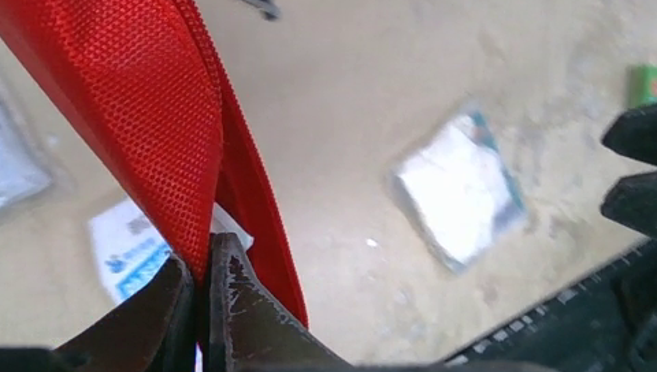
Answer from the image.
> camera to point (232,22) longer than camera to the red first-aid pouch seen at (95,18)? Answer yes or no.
yes
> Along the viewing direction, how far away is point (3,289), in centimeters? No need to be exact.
29cm
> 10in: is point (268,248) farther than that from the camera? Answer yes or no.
no
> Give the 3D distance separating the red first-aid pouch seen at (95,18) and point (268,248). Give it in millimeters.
87mm
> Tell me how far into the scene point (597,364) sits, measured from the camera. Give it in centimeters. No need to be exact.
49cm
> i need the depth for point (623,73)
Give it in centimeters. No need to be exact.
51cm
